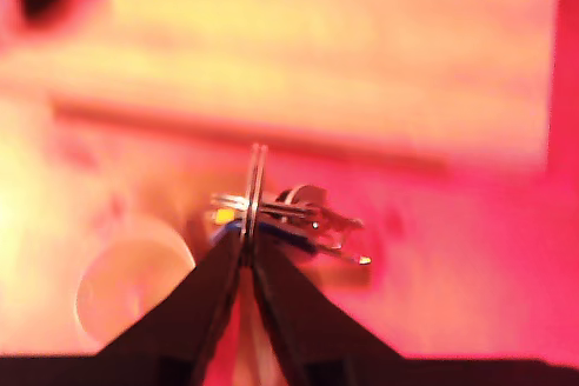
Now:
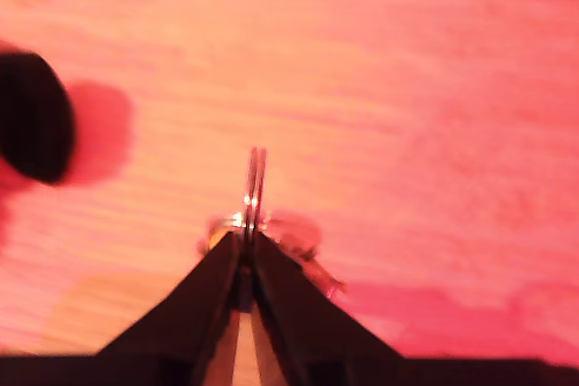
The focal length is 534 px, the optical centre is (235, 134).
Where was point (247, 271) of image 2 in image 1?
on the gripper
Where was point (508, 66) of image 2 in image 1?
out of view
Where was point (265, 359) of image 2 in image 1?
on the gripper
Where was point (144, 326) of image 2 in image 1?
on the gripper
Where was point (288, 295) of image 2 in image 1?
on the gripper
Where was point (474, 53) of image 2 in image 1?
out of view
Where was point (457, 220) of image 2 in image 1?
out of view
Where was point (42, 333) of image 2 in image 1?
[165, 26]
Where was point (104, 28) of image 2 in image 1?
out of view
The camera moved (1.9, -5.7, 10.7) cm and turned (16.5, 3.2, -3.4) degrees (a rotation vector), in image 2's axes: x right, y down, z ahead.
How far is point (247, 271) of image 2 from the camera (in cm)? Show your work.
Match in image 1: it moves with the camera, so can't triangulate
Estimated depth ≈ 11.9 cm
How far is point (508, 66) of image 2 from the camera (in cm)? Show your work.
Match in image 1: out of view, so can't triangulate
Estimated depth ≈ 27.1 cm
